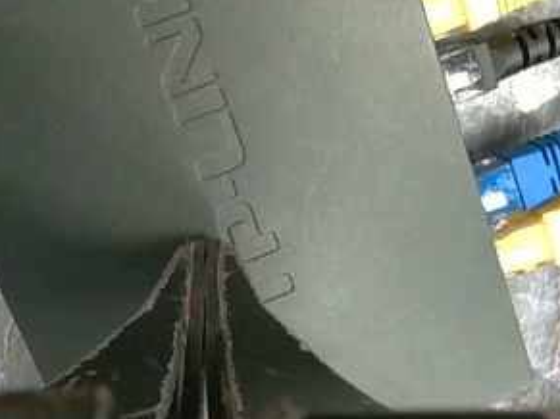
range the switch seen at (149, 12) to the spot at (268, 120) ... 3.1 centimeters
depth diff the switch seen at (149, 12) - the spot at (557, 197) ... -4.3 centimeters
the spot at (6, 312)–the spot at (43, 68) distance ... 6.4 centimeters
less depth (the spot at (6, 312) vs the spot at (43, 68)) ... the spot at (43, 68)
